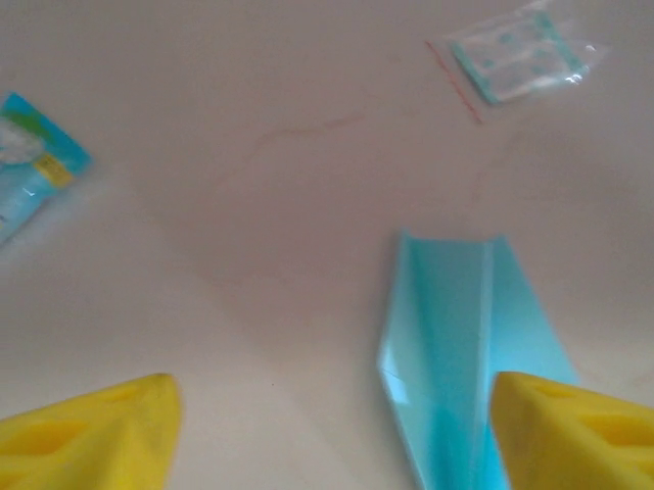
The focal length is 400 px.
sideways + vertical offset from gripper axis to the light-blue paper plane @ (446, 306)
2.8 inches to the right, 2.7 inches down

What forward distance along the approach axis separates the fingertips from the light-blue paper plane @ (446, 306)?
Approximately 5.4 inches

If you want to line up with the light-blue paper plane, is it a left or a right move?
Right

